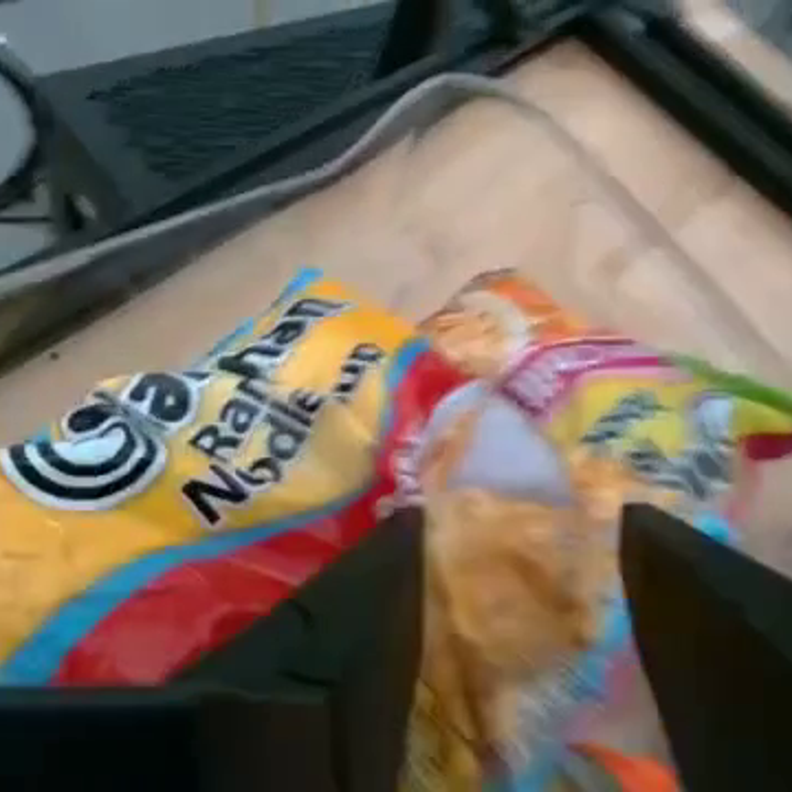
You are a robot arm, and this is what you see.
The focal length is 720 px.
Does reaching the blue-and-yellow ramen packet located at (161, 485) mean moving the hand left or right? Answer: Relative to the gripper, the blue-and-yellow ramen packet located at (161, 485) is on the left.
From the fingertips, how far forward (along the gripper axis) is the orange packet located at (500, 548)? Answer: In the pointing direction, the distance still to close between the jaws and the orange packet located at (500, 548) is 21mm.
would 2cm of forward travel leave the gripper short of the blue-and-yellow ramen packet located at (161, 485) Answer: no
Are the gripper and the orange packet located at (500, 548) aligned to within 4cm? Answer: yes
